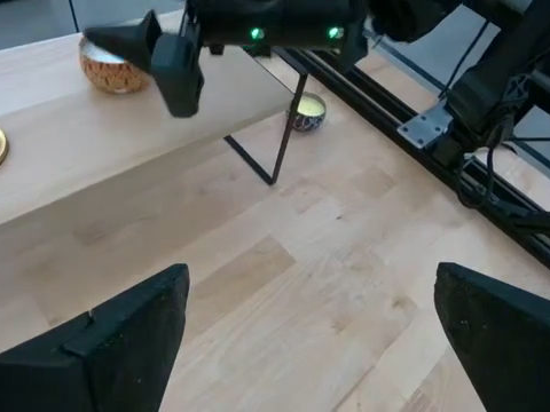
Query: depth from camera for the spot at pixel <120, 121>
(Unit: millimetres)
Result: About 332 mm.
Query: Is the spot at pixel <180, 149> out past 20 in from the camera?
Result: No.
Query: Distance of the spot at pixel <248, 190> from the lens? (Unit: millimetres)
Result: About 498 mm.
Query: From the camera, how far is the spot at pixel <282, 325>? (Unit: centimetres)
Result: About 40.1 cm.
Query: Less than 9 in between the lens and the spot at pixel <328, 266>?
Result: No.
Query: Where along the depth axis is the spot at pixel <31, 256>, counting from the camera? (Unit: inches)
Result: About 15.5 in.
